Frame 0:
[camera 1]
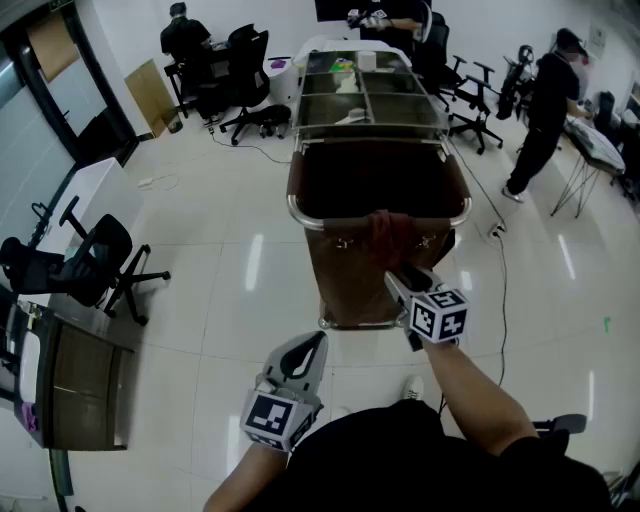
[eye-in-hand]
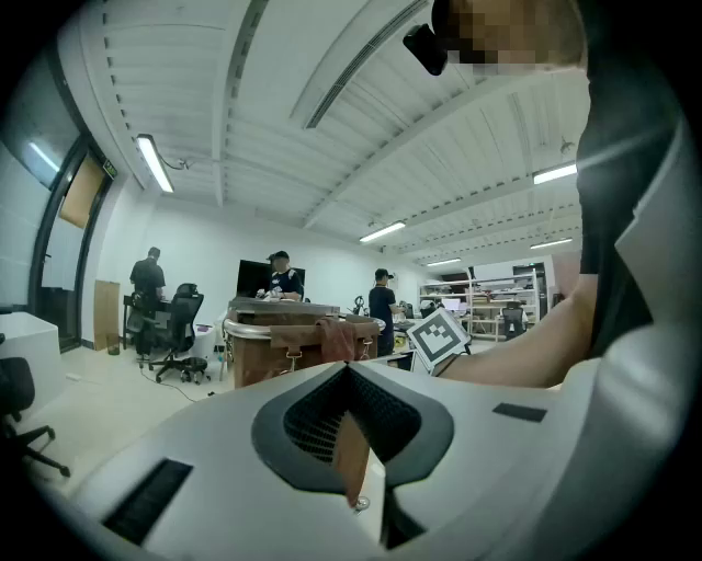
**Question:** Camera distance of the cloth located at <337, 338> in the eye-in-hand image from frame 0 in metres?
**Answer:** Close to 0.34 meters.

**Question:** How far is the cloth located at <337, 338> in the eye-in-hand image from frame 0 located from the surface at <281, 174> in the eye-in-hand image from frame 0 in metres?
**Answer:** Roughly 2.73 meters.

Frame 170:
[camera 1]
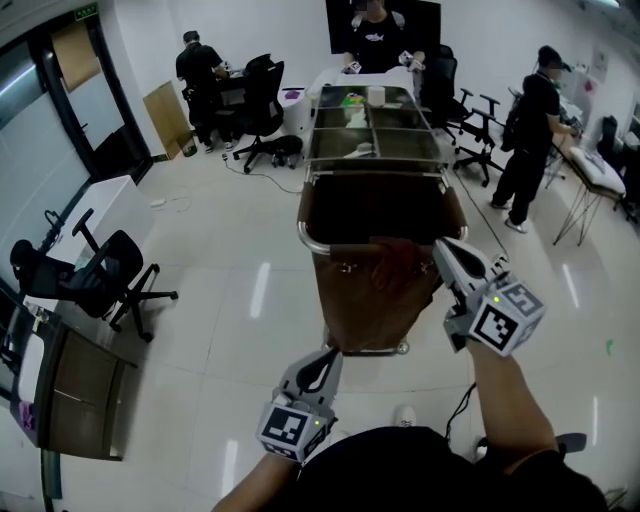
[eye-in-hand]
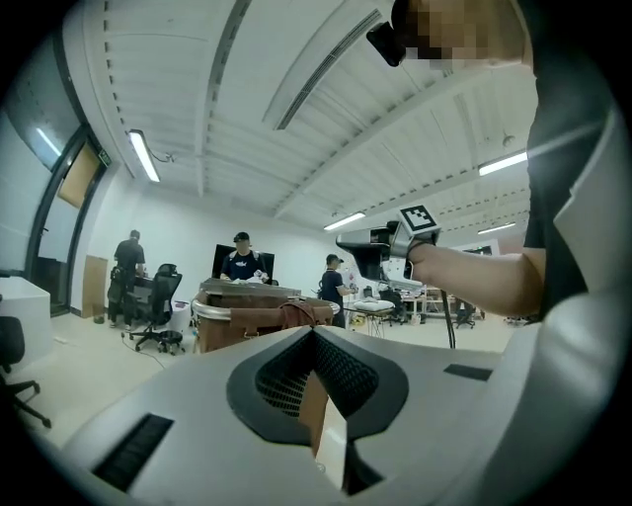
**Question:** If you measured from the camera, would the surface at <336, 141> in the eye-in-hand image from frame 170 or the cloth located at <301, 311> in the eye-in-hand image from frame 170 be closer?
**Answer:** the cloth located at <301, 311> in the eye-in-hand image from frame 170

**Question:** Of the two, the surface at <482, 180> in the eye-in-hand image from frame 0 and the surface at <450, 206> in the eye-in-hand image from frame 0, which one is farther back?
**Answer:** The surface at <450, 206> in the eye-in-hand image from frame 0, by depth.

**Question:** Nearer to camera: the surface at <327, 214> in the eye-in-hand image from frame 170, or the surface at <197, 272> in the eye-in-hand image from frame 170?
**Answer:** The surface at <197, 272> in the eye-in-hand image from frame 170, I think.

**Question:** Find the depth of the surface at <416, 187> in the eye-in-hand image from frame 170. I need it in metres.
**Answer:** Approximately 2.47 meters.

